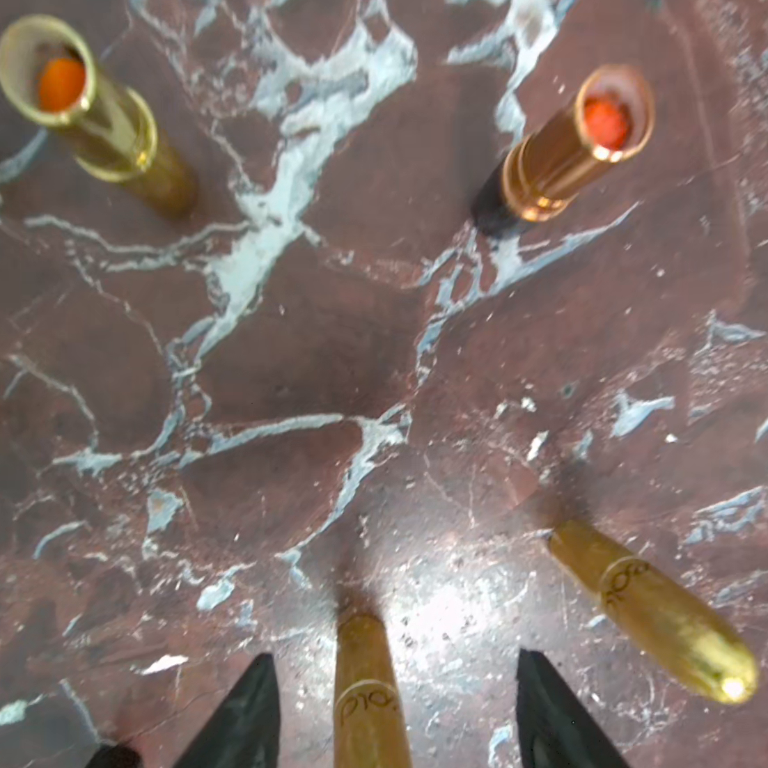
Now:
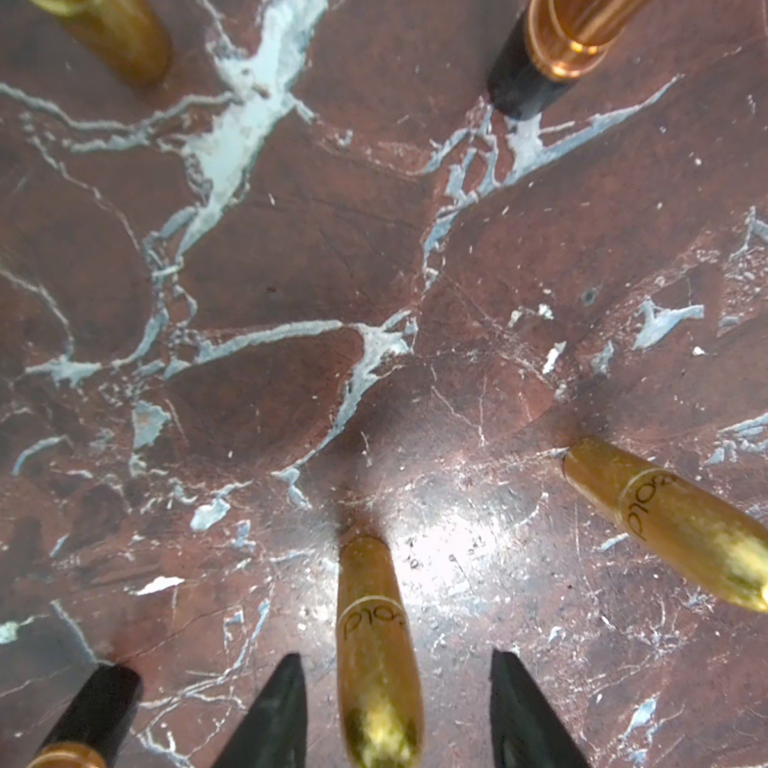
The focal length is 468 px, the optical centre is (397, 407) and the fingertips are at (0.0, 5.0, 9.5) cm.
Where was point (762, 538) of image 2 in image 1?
[722, 632]
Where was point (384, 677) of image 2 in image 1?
[378, 765]
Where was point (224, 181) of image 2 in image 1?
[240, 295]
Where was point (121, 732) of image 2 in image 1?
out of view
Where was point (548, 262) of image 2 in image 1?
[529, 360]
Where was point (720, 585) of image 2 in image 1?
[686, 676]
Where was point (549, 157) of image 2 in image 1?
[527, 271]
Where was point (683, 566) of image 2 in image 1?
[656, 654]
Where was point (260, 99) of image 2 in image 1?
[273, 227]
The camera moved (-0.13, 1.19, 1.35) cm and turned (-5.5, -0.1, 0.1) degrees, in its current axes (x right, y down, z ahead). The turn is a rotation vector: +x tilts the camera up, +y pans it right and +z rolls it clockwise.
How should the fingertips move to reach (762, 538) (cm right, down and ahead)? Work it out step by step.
In image 1: (722, 632)
Lens distortion: small
Without the rotation = (722, 632) rotated by (5.5, 0.1, -0.1) degrees = (711, 579)
Shift in x = 711 − 762 = -51 px
Pixels from centre = 711 − 397 = 314 px
Depth = (focal length × move right − pixels from centre × move ahead) ÷ shift = (468 × (-0.13) − 314 × 1.35) ÷ (-51) = (-60.84 − 423.9) ÷ (-51) = -484.74 ÷ (-51) = 9.5 cm
Right of the camera ≈ 7.4 cm
Down from the camera ≈ 2.5 cm
Offset = (right, down, depth) − fingertips = (7.4, 2.5, 9.5) − (0.0, 5.0, 9.5) = (7.4, -2.5, 0.0) cm
Would the fingertips close on that exact spot? no
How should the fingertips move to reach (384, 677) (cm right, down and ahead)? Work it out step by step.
In image 1: (378, 765)
Lens distortion: small, but non-square pixels can throw off triangulation
Estimated depth ≈ 9.8 cm
Right of the camera ≈ -0.3 cm
Down from the camera ≈ 5.3 cm
Offset = (right, down, depth) − fingertips = (-0.3, 5.3, 9.8) − (0.0, 5.0, 9.5) = (-0.3, 0.3, 0.3) cm
Would the fingertips close on that exact spot? yes
